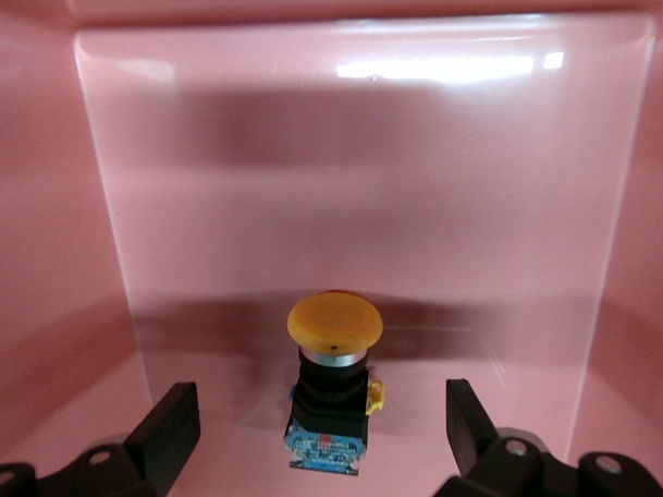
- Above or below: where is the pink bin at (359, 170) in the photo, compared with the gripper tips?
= Above.
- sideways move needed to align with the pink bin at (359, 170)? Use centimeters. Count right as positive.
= 1.4
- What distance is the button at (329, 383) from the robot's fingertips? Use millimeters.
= 12
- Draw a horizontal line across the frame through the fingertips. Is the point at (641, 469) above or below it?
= Below.
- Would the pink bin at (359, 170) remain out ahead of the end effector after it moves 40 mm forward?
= No.
